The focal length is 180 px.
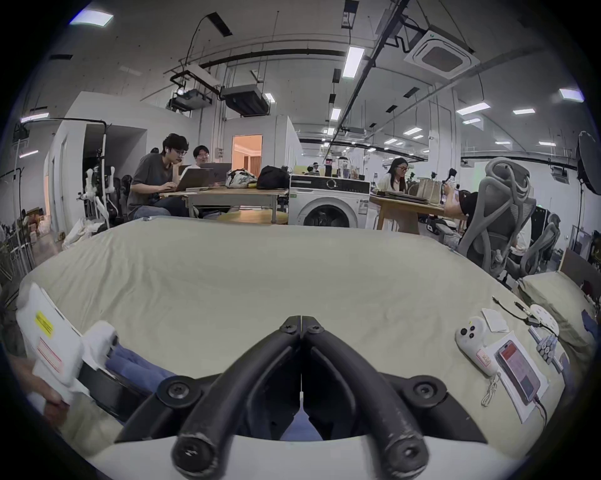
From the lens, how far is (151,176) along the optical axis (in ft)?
3.58

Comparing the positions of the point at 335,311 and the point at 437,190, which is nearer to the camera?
the point at 335,311

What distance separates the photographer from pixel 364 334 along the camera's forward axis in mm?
269

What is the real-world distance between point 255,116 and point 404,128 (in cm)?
623.3

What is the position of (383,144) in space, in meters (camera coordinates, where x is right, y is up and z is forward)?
(3.877, 4.454, 6.921)

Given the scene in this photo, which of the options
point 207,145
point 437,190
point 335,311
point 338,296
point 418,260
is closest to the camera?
point 335,311

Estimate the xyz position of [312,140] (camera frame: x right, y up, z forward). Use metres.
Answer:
(0.548, 4.412, 7.066)

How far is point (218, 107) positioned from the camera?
4.53 m

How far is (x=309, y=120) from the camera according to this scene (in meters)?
6.76

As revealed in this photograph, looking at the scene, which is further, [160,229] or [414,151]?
[414,151]

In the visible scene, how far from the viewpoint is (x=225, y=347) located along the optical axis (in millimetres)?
225

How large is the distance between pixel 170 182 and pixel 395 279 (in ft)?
5.57

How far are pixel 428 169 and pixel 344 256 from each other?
6.61m

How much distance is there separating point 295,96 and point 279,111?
97.8 cm

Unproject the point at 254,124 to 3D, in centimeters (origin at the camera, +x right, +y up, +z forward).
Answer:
(-158.9, 399.5, 517.4)

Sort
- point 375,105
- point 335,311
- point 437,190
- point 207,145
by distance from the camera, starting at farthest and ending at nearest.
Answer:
point 375,105
point 207,145
point 437,190
point 335,311

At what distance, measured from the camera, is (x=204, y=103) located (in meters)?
4.00

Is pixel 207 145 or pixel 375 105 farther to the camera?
pixel 375 105

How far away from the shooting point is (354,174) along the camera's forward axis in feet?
4.25

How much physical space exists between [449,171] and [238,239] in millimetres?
4412

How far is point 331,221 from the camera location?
1311 millimetres

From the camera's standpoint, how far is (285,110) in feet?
21.23

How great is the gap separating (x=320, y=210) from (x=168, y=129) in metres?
5.45
